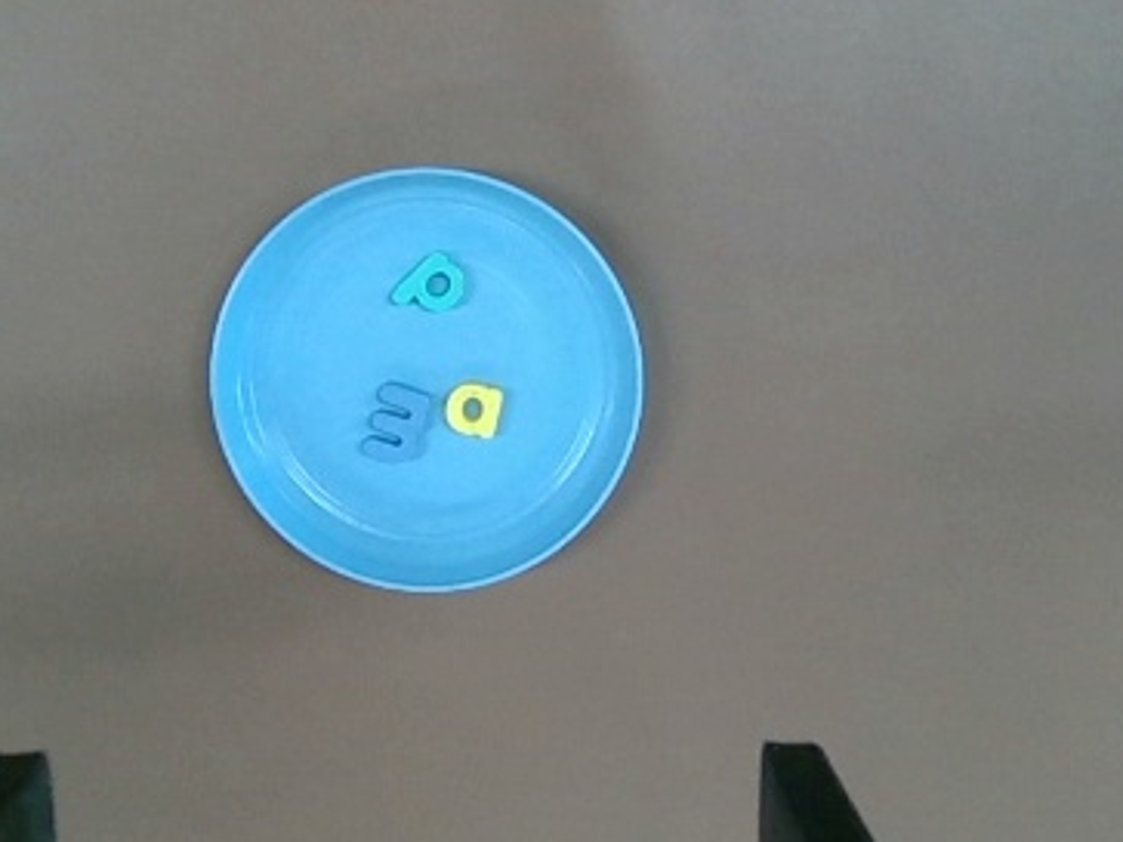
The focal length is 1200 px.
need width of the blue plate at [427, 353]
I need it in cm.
19.8 centimetres
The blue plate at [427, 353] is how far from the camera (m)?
0.563 metres
